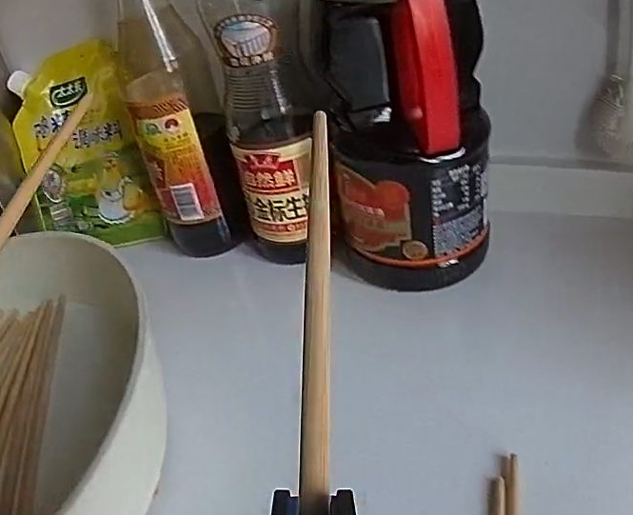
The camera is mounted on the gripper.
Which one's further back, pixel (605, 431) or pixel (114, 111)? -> Pixel (114, 111).
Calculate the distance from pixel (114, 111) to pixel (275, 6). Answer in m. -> About 0.186 meters.
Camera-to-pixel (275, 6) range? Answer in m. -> About 0.320 meters.
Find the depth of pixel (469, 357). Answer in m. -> About 0.333 meters.
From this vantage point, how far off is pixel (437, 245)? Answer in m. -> About 0.356 meters.
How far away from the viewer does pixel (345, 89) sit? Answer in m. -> About 0.322 meters.
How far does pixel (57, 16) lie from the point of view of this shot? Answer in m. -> About 0.414 meters.
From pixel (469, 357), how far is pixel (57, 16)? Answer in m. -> About 0.401 meters.
